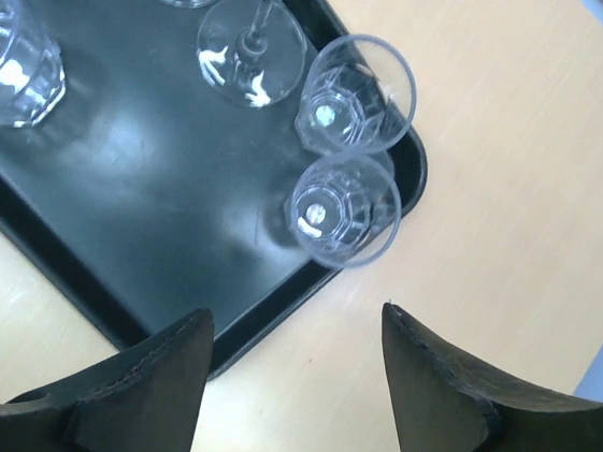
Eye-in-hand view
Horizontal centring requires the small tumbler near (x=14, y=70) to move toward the right.
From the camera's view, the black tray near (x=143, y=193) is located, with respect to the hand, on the left.
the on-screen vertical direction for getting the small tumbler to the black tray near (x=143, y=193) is down
